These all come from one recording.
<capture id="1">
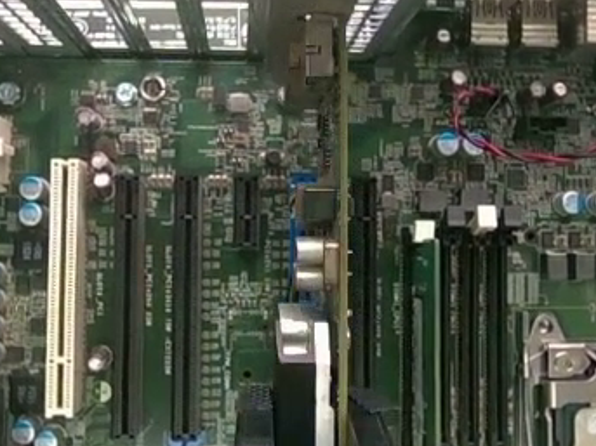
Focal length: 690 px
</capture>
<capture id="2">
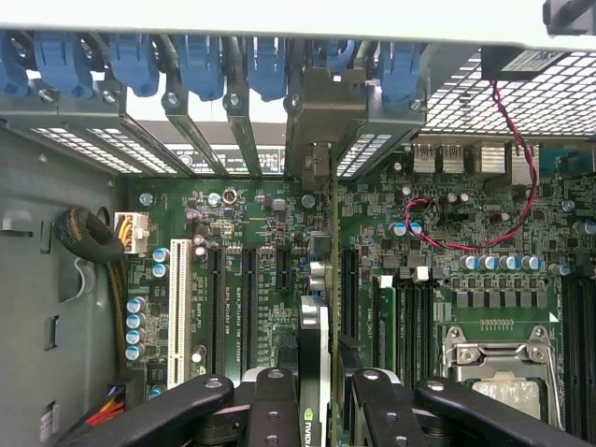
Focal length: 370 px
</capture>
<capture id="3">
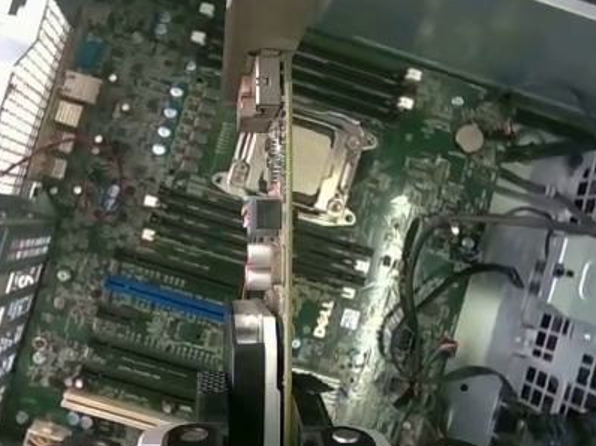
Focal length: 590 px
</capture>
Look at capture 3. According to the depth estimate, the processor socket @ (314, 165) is 40.8 centimeters from the camera.
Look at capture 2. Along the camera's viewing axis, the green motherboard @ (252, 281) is 22.6 centimeters out.
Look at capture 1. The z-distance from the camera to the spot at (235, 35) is 22.2 centimeters.
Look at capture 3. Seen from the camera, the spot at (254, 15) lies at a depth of 13.5 centimeters.
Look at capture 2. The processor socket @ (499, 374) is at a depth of 22.5 centimeters.
